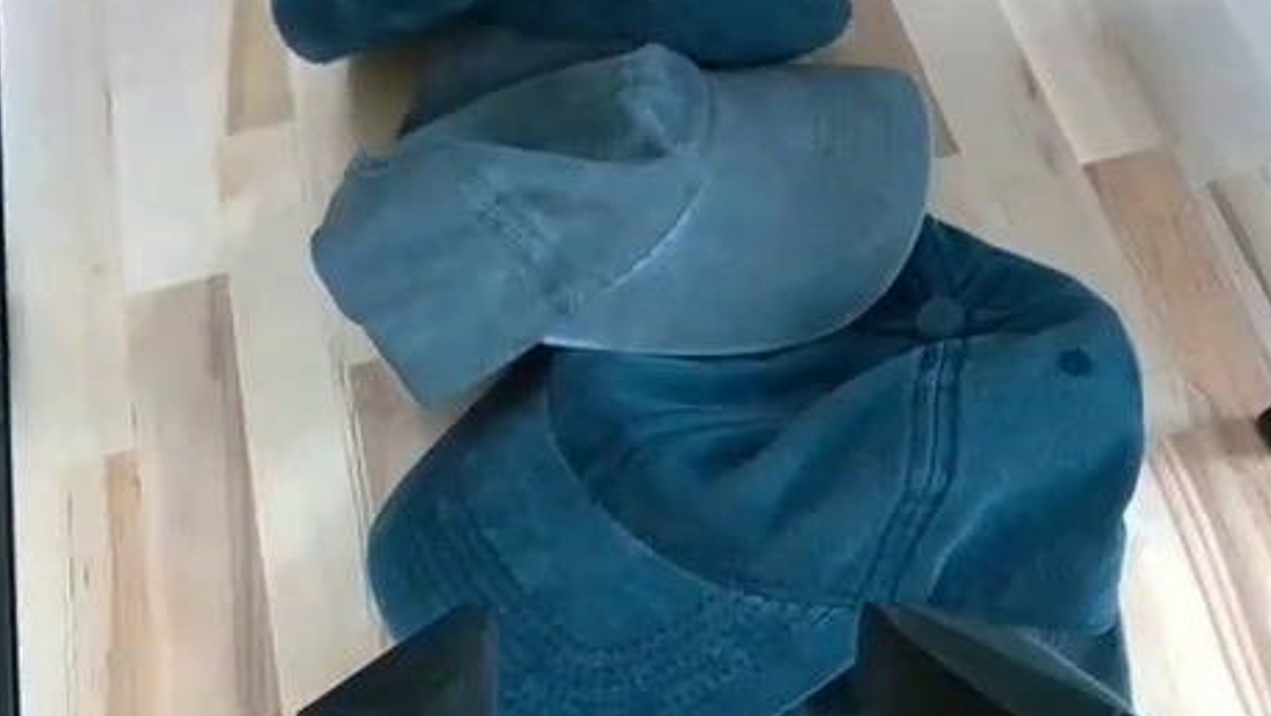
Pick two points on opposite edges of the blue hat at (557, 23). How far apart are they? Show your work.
Real size ≈ 22.5 cm
Opposite edges: (276, 23), (847, 23)
Size in the image = 847 − 276 = 571 px
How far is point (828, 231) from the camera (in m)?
0.300
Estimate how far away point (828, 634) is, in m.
0.257
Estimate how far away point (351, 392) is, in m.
0.358
